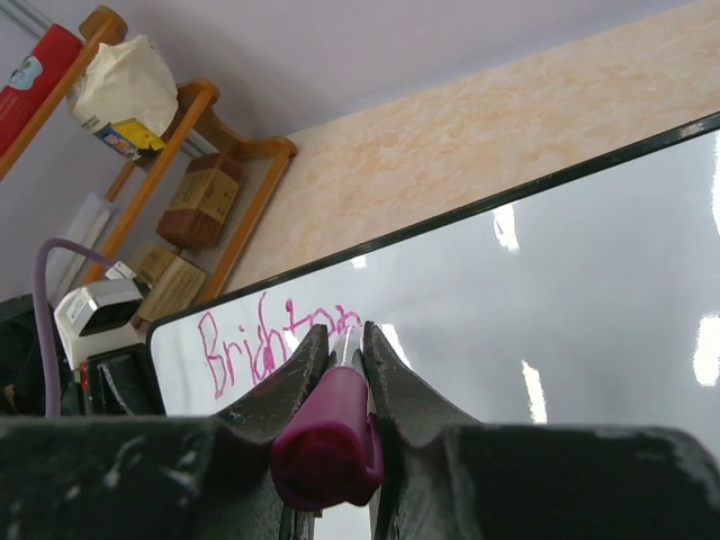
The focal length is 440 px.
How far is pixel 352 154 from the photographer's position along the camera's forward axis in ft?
2.05

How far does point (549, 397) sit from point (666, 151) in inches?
4.06

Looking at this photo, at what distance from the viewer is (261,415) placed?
0.252ft

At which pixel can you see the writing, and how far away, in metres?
(253, 350), 0.280 metres

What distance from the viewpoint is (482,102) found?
1.707ft

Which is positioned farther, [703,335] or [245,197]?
[245,197]

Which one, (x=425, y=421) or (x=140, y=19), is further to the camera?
(x=140, y=19)

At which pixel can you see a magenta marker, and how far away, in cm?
(329, 432), 6.3 cm

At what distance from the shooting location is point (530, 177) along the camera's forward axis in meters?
0.43

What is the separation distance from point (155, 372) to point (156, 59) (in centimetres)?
48.5

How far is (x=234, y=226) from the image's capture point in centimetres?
69.7

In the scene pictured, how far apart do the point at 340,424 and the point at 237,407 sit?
0.03 metres

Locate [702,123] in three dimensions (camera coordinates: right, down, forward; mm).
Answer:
(118, -52, 150)

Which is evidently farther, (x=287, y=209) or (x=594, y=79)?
(x=287, y=209)

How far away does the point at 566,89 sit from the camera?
1.492 feet

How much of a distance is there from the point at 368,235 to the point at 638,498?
0.50 meters

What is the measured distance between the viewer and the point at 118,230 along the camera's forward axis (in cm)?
57.0

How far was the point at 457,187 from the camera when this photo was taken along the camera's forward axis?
47.9cm

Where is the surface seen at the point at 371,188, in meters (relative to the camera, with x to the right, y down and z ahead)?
(0.015, -0.109, 0.564)
